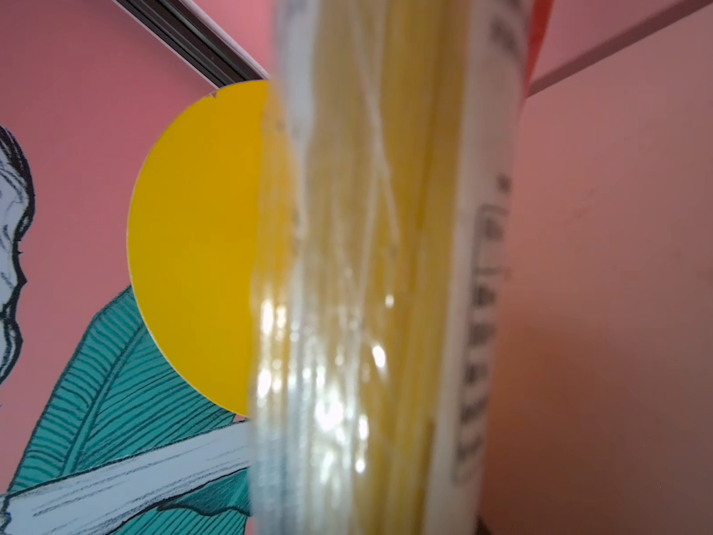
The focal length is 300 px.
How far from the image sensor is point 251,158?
0.17 meters

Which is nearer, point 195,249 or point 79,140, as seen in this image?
point 195,249

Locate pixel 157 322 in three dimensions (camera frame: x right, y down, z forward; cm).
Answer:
(-9.2, 2.3, 14.5)

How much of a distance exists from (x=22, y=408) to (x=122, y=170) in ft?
0.63

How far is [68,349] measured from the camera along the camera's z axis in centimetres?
26.1

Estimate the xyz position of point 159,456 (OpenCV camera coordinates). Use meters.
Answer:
(-0.181, 0.163, 0.294)

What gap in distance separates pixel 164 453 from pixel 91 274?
16.6 centimetres

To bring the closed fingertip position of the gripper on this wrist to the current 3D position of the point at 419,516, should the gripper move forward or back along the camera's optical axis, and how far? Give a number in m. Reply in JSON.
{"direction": "back", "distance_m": 0.037}

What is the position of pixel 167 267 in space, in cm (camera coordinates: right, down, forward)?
(-9.0, 0.0, 14.9)

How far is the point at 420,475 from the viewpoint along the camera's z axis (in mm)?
60

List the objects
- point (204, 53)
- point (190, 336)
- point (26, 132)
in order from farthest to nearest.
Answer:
point (204, 53), point (26, 132), point (190, 336)

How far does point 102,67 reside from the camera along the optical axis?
0.29 metres

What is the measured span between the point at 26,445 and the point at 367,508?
32.1 centimetres

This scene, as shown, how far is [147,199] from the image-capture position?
0.483ft

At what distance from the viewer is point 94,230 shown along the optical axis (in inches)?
10.85

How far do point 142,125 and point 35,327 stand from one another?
0.19m

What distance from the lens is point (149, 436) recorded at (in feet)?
0.95

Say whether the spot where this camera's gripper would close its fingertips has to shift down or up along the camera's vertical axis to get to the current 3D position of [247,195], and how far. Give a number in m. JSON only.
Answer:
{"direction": "up", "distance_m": 0.086}

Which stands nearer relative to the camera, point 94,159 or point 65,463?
point 65,463

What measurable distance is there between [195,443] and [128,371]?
9.2 centimetres

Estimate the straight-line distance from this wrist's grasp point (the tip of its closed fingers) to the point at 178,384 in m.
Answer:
0.28

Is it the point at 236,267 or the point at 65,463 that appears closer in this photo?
the point at 236,267

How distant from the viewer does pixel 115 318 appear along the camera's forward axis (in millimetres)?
280

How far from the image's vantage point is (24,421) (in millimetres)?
245

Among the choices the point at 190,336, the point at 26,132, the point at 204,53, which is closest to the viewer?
the point at 190,336

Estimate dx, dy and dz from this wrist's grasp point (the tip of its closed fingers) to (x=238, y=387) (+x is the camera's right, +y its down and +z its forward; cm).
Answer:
(-6.5, 1.0, 6.6)

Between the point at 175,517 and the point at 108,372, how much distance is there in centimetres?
14.5
